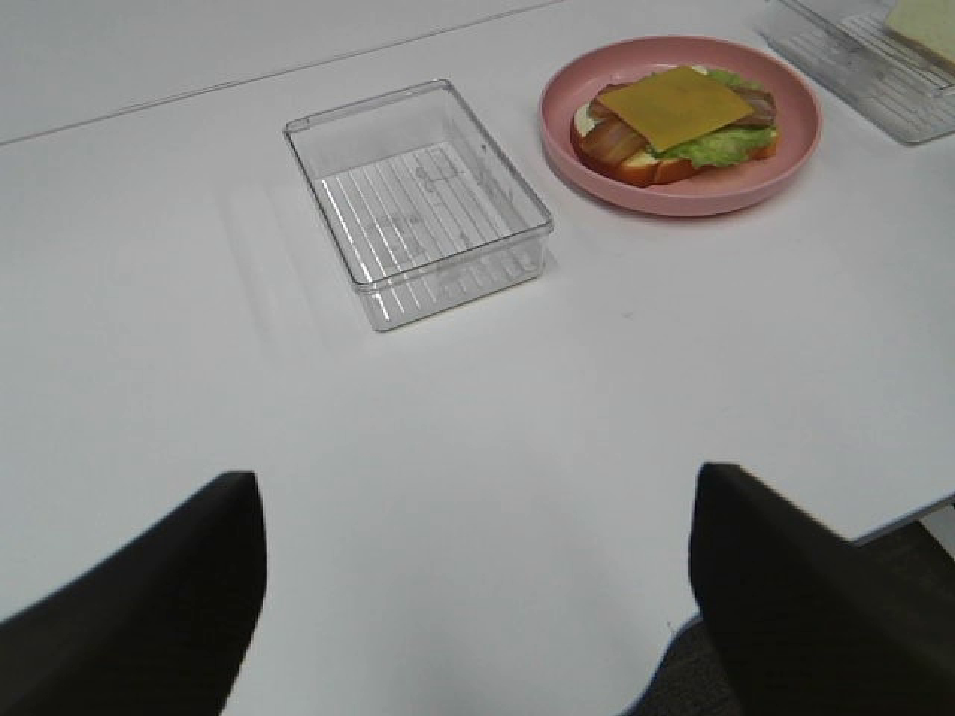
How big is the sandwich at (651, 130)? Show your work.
True size ≈ 15.4 cm
Opposite edges: (575, 150), (773, 99)
Size in the image = √((773 − 575)² + (150 − 99)²) = 204 px
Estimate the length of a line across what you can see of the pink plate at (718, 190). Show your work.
True size ≈ 20.3 cm
Opposite edges: (542, 126), (819, 126)
Size in the image = 819 − 542 = 277 px
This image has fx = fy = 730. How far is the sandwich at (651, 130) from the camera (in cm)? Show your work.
Depth = focal length × true size / size in the image = 730 × 15.4 / 204 = 55.1 cm
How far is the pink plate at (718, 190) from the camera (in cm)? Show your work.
Depth = focal length × true size / size in the image = 730 × 20.3 / 277 = 53.5 cm
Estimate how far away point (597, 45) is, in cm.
68.6
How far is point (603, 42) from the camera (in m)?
0.687
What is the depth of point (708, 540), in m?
0.113
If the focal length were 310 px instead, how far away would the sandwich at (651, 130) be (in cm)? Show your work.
Depth = focal length × true size / size in the image = 310 × 15.4 / 204 = 23.4 cm
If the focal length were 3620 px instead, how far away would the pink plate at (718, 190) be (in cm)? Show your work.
Depth = focal length × true size / size in the image = 3620 × 20.3 / 277 = 265.3 cm
